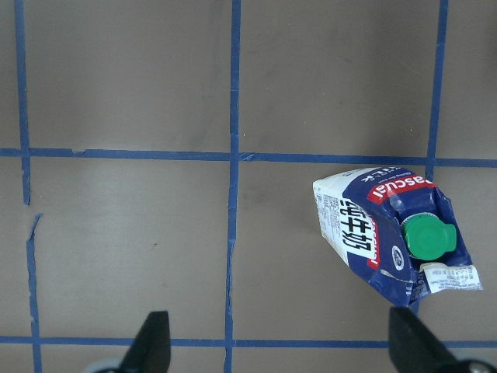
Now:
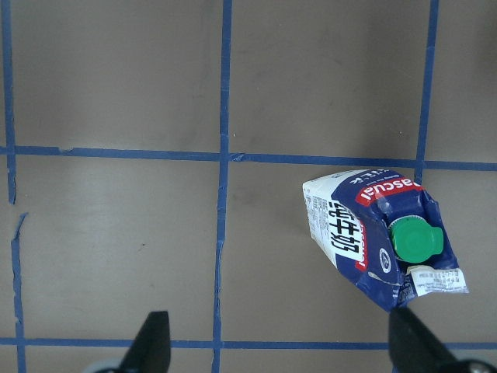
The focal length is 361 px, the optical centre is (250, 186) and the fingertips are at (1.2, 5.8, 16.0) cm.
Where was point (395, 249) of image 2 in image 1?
[408, 247]
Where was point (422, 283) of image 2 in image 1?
[435, 280]
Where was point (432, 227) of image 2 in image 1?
[444, 224]
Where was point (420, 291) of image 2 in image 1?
[433, 288]
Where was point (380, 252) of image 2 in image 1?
[393, 249]
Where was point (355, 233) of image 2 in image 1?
[367, 231]
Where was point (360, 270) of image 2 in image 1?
[372, 268]
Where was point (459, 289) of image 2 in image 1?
[473, 286]
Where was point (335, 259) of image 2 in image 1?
[347, 257]
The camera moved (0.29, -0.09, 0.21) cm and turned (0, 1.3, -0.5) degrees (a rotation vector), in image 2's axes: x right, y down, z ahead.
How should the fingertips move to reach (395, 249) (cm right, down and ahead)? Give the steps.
In image 1: (408, 247)
Lens distortion: small
Without the rotation = (408, 247) rotated by (0, -1.3, 0.5) degrees = (398, 248)
Shift in x = 398 - 395 = 3 px, too small to triangulate
Depth by eye ≈ 25.2 cm
Right of the camera = (x - centre x) * depth / focal length = (395 - 250) * 25.2 / 361 = 10.1 cm
Down from the camera = (y - centre y) * depth / focal length = (249 - 186) * 25.2 / 361 = 4.4 cm
Offset = (right, down, depth) - fingertips = (10.1, 4.4, 25.2) - (1.2, 5.8, 16.0) = (8.9, -1.4, 9.2) cm
If I closed now, would that point be between the fingertips? no
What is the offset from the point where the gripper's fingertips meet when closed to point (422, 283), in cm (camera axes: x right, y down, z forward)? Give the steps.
In image 1: (435, 280)
Lens distortion: small
Without the rotation = (435, 280) rotated by (0, -1.3, 0.5) degrees = (424, 281)
Shift in x = 424 - 422 = 2 px, too small to triangulate
Depth by eye ≈ 25.0 cm
Right of the camera = (x - centre x) * depth / focal length = (422 - 250) * 25.0 / 361 = 11.9 cm
Down from the camera = (y - centre y) * depth / focal length = (283 - 186) * 25.0 / 361 = 6.7 cm
Offset = (right, down, depth) - fingertips = (11.9, 6.7, 25.0) - (1.2, 5.8, 16.0) = (10.7, 0.9, 9.0) cm
If I closed now, would that point be between the fingertips? no
